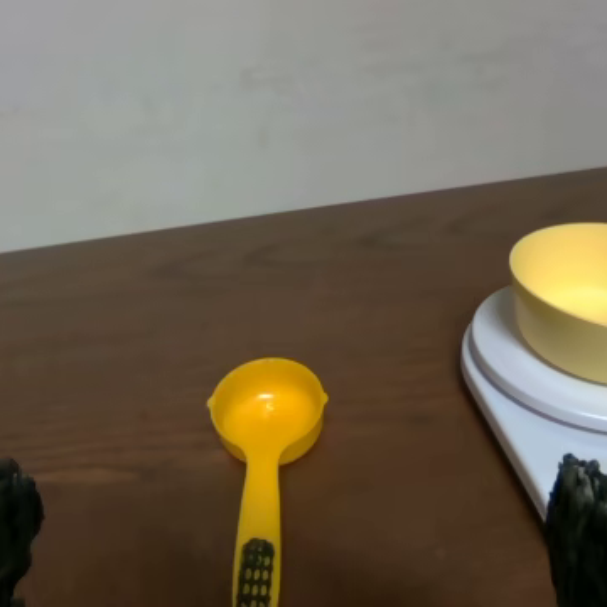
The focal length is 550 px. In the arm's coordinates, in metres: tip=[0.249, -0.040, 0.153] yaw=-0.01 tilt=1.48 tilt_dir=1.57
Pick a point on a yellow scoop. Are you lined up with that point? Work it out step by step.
Yellow scoop: at (268, 398)
Where the gripper would land if lowered straight down: below the image
Gap right in the image ≈ -0.029 m
Gap up in the image ≈ 0.191 m
Image right, in the arm's axes = (cos(yaw), sin(yaw)) = (cos(-0.01), sin(-0.01)) = (1.000, -0.010)
Image up, in the arm's axes = (-sin(yaw), cos(yaw)) = (0.010, 1.000)
Move = gap right × image right + gap up × image up = -0.029 × (1.000, -0.010) + 0.191 × (0.010, 1.000) = (-0.027, 0.191) m
Target = tip + move = (0.249, -0.040) + (-0.027, 0.191) = (0.222, 0.151) m
Distance to move = √((-0.027)² + 0.191²) = 0.193 m
Lined up (within 0.02 m)? 0.193 ≥ 0.02, so no
